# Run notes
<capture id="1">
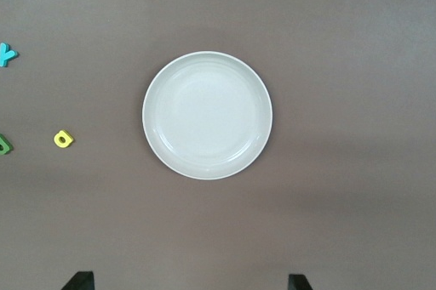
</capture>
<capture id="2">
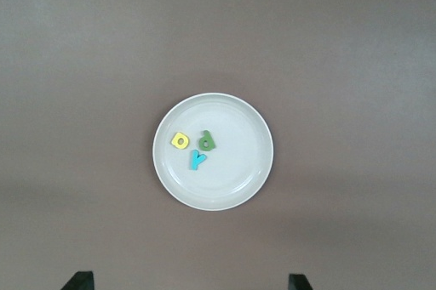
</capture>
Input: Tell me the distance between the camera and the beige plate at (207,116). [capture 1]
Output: 0.524 m
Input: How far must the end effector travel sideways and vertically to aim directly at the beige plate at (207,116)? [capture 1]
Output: right 0.001 m and up 0.089 m
